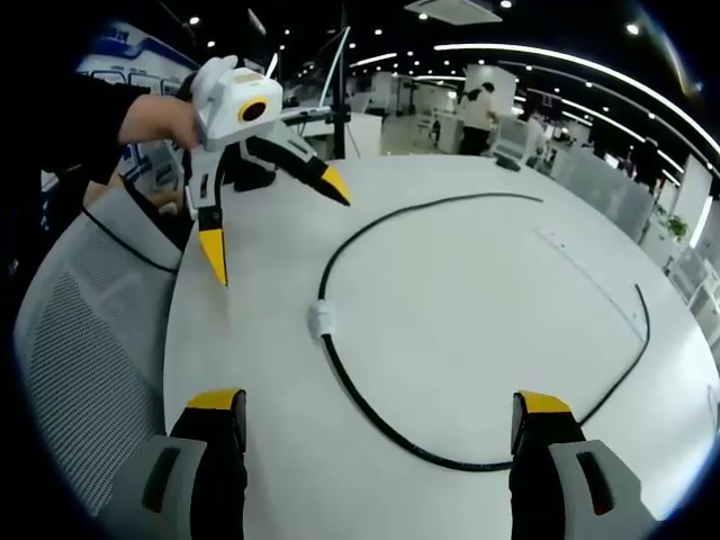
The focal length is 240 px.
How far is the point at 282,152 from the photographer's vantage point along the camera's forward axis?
210mm

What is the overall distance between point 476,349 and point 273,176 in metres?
0.491

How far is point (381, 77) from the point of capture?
403.9 cm

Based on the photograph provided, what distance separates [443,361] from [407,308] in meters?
0.063

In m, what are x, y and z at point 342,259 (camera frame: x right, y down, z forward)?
(-0.031, -0.023, 0.275)

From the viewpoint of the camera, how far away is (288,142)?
209mm

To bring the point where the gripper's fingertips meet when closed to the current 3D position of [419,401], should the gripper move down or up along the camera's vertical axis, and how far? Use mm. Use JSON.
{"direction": "down", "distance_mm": 29}

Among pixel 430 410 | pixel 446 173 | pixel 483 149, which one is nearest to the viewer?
pixel 430 410

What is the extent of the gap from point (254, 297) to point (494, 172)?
2.416 feet

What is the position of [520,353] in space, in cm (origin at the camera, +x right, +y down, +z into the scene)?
(14.2, 7.0, 18.4)

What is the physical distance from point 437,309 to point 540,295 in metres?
0.149

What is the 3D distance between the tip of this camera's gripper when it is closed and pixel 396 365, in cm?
5.8

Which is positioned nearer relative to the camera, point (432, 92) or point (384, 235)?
point (384, 235)

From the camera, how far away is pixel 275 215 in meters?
0.352

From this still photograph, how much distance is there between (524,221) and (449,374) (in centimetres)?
37.3

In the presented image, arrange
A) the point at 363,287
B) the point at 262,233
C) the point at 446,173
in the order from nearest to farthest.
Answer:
the point at 363,287 < the point at 262,233 < the point at 446,173

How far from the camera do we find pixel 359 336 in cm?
19.9

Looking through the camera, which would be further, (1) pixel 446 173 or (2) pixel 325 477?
(1) pixel 446 173

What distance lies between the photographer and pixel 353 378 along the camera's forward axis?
0.561 ft

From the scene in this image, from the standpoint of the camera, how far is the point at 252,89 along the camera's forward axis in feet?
0.371

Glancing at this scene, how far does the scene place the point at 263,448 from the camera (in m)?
0.123

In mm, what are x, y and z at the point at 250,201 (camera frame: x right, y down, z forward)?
(-226, -146, 396)

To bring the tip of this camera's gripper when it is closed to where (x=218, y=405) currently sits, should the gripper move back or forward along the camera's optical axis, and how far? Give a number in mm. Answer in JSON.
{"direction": "back", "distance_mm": 51}

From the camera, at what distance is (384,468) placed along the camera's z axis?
0.120 m

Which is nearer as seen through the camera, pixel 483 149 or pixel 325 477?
pixel 325 477

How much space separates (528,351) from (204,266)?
38.9 centimetres

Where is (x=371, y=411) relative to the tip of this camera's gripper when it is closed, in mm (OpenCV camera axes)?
(-2, 31, 23)
